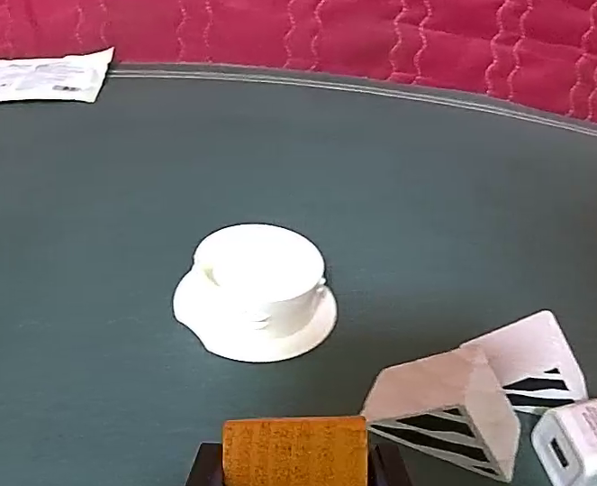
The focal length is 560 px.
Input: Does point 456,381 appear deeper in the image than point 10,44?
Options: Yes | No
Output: No
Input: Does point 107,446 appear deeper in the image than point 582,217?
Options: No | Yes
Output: No
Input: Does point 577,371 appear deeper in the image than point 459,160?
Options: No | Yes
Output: No
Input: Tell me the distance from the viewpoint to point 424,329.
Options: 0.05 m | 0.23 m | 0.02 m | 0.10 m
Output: 0.23 m
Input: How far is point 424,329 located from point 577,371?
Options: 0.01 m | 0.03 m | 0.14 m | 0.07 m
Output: 0.07 m
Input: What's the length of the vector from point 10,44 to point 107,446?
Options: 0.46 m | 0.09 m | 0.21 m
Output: 0.46 m
